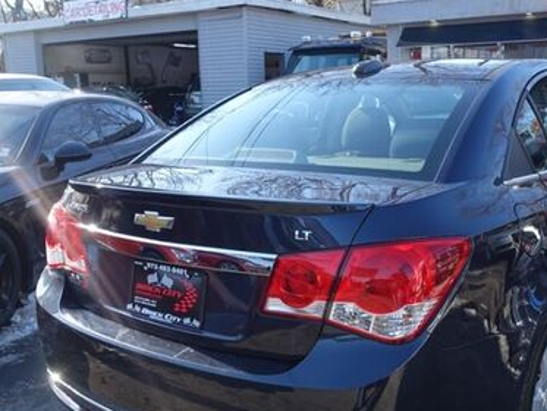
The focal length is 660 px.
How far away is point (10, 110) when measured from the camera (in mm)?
5157

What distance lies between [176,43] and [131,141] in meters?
18.6

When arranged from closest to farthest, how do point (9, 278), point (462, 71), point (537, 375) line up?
point (537, 375)
point (462, 71)
point (9, 278)

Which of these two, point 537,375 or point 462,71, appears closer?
point 537,375

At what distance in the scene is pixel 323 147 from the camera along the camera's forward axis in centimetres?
262

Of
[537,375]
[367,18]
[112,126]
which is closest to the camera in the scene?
[537,375]

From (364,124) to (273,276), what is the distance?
1036 mm

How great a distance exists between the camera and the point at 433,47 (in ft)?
46.4

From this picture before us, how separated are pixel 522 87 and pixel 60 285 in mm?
1995

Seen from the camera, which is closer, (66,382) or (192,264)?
(192,264)

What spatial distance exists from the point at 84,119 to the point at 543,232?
410 centimetres

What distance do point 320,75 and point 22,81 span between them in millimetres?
10293

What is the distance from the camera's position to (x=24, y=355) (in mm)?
3940

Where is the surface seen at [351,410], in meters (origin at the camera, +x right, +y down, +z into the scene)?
(0.21, 0.55, 1.76)

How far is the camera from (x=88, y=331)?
231cm

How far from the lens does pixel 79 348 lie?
2.33 m

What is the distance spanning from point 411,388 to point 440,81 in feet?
4.81

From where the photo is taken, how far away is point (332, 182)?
7.17 feet

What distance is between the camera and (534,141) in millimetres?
2652

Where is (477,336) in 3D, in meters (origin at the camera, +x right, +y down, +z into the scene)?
(0.61, 0.39, 1.92)

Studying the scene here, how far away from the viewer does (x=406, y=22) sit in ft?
46.3

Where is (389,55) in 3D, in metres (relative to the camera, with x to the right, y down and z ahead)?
(2.56, -3.31, 14.65)
